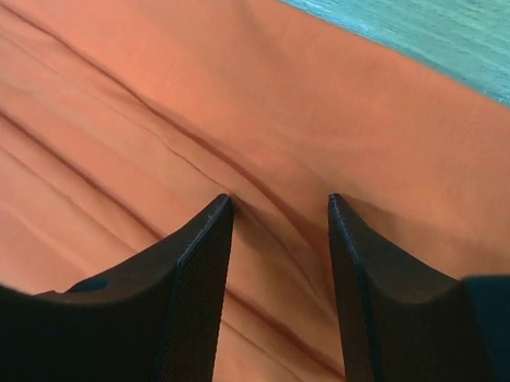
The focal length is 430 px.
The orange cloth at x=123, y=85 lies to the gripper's left.
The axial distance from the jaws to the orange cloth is 4.5 cm.
